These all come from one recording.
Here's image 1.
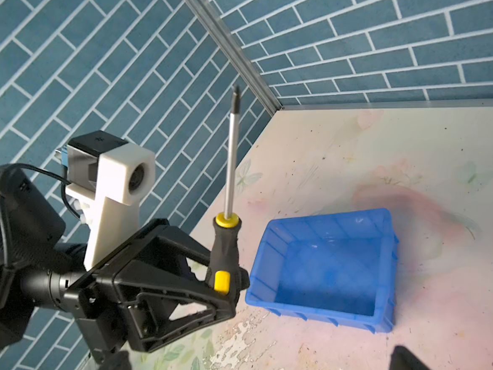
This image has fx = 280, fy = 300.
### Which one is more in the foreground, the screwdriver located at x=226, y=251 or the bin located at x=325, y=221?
screwdriver

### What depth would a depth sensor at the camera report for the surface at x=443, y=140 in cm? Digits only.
42.5

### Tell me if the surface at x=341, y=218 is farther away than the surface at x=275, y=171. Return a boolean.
False

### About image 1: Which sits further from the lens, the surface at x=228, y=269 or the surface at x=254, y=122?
surface at x=254, y=122

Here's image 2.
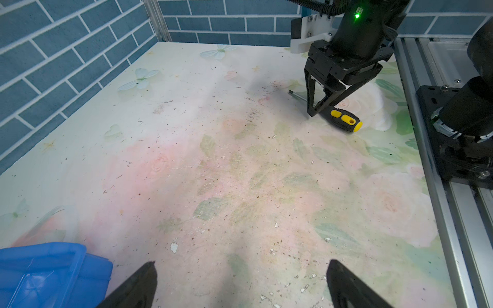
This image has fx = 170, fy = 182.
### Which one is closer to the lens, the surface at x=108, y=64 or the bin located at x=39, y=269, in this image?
bin located at x=39, y=269

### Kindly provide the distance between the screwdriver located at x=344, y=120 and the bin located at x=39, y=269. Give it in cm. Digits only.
47.3

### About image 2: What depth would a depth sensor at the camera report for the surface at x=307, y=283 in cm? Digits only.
18.8

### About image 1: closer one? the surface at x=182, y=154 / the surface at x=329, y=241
surface at x=329, y=241

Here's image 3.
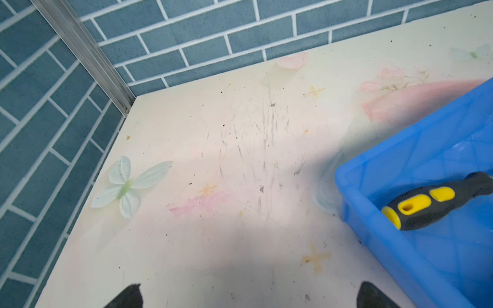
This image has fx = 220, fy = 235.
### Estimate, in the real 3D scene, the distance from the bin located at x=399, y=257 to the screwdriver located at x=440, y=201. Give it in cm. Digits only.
7.5

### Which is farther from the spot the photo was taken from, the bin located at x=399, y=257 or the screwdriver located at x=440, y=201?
screwdriver

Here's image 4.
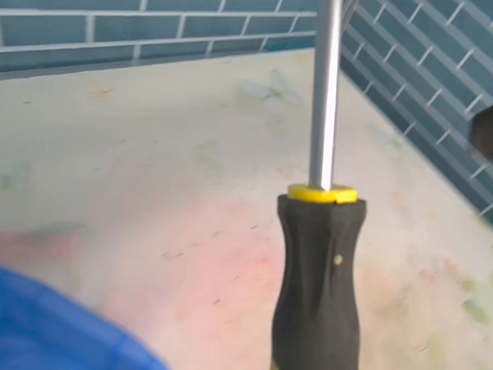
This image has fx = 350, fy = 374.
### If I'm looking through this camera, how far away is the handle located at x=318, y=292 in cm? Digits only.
7.1

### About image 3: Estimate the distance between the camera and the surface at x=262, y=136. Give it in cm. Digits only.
28.5

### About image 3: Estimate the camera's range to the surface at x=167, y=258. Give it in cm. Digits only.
21.7

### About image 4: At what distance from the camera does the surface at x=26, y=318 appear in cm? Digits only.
26.8

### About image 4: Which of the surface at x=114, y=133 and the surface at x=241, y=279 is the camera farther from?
surface at x=114, y=133

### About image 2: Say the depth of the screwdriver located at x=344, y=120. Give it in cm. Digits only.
29.1

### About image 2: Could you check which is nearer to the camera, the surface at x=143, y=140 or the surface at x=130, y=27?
surface at x=143, y=140

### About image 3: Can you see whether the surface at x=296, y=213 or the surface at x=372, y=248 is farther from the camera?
surface at x=296, y=213

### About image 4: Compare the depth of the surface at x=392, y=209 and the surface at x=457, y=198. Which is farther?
surface at x=457, y=198

